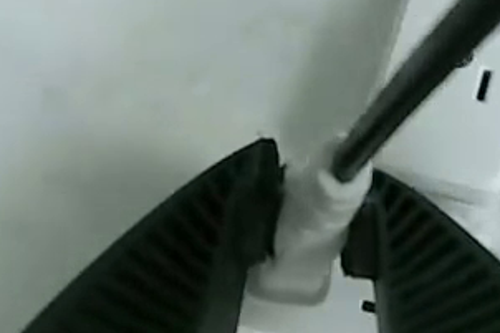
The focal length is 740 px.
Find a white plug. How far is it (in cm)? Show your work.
Pixel: (298, 262)
Endpoints: (280, 212), (346, 234)
Span in the image = √((346 − 280)² + (234 − 212)²) = 70 px
Real span ≈ 1.2 cm
Distance = focal length × real span ÷ span in the image = 740 × 1.2 ÷ 70 = 12.7 cm
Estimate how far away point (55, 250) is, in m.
0.151
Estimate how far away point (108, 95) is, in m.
0.157
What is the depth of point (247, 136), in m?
0.157
